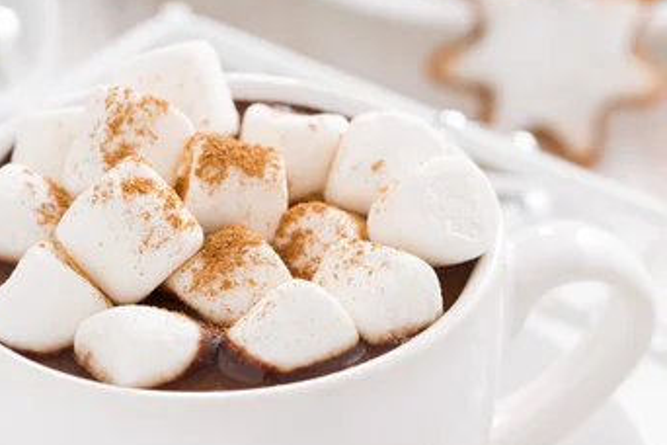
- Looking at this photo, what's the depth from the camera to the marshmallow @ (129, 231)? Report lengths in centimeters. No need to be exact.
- 34 centimetres.
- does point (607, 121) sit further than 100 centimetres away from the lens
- Nope.
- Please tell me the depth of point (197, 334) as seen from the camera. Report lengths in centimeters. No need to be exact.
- 33 centimetres.
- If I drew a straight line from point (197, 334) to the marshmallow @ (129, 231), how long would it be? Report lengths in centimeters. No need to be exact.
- 2 centimetres.
